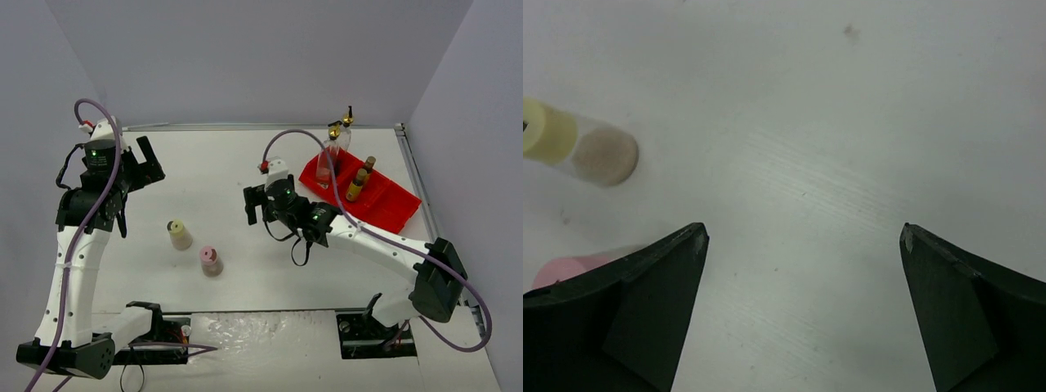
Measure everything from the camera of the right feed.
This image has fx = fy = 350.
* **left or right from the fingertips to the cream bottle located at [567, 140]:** left
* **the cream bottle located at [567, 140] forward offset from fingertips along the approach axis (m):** 0.12
